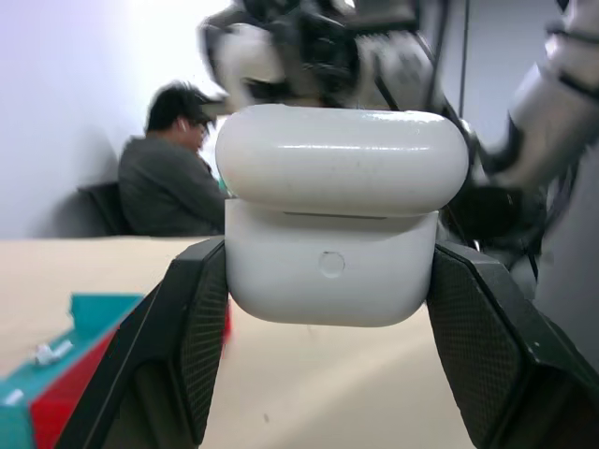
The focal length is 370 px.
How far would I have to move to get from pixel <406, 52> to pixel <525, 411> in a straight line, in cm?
About 23.1 cm.

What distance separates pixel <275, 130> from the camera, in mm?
About 76 mm.

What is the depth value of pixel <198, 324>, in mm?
About 69 mm.

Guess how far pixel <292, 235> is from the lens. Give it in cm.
About 8.5 cm.

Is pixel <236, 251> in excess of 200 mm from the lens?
No.

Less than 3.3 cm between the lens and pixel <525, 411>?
No.

